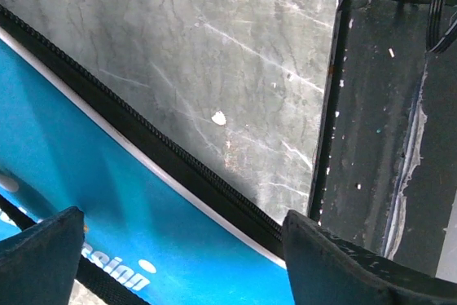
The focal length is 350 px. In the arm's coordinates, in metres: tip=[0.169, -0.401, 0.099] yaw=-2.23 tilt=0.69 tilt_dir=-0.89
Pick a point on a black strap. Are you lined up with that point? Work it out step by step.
Black strap: pixel (121, 289)
Where the gripper would land if lowered vertically: (182, 214)
Error right in the picture ≈ -0.027 m
Error up in the picture ≈ -0.045 m
Picture right, in the arm's axes = (cos(yaw), sin(yaw)) = (cos(-2.23), sin(-2.23)) = (-0.612, -0.790)
Picture up, in the arm's axes = (-sin(yaw), cos(yaw)) = (0.790, -0.612)
Move = error right · picture right + error up · picture up = -0.027 · (-0.612, -0.790) + (-0.045) · (0.790, -0.612) = (-0.019, 0.049) m
Goal = tip + move = (0.169, -0.401) + (-0.019, 0.049) = (0.150, -0.352) m
Length of the move = √((-0.019)² + 0.049²) = 0.053 m
Lined up (within 0.02 m)? 0.053 ≥ 0.02, so no
